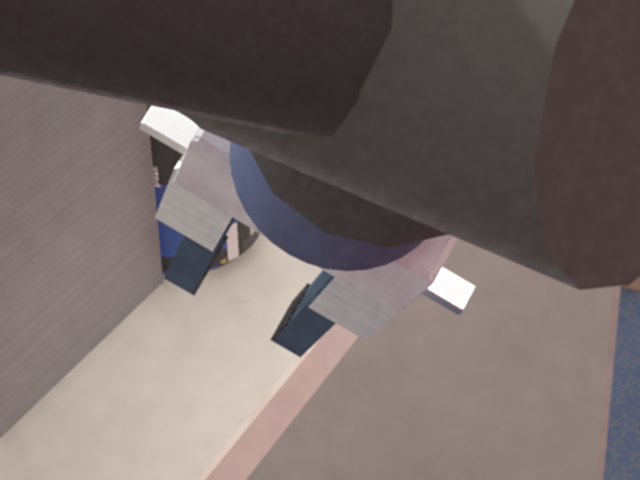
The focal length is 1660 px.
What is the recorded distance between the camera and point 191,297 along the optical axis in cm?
76.5

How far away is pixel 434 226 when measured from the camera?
0.325 meters

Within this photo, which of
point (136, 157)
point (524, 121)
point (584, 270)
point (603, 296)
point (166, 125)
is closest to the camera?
point (524, 121)

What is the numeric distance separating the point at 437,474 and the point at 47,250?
76.1 cm

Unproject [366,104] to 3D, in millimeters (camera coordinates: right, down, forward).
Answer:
(8, -24, 300)

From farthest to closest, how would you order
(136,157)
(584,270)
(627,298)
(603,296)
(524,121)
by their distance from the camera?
(627,298) > (603,296) > (136,157) > (584,270) > (524,121)

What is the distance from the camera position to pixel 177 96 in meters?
0.296

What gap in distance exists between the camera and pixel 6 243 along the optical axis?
65.2cm

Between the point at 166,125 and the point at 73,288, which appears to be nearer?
the point at 166,125

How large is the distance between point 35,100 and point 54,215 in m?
0.054

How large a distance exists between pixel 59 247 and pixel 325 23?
41.7 cm

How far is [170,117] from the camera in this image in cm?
48.2

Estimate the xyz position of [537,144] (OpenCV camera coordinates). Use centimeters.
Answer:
(3.6, -1.6, 27.7)

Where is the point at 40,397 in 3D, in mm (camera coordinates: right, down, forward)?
(-118, 67, 701)

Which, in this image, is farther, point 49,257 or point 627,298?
point 627,298

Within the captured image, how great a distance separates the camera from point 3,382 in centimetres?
67.3

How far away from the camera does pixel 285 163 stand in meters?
0.348

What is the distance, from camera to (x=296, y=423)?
4.694 feet

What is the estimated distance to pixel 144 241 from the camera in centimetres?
74.9

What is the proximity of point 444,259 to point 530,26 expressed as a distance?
0.176 meters

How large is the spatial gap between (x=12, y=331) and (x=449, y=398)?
0.711 metres

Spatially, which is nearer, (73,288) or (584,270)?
(584,270)

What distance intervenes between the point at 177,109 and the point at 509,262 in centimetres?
94.7
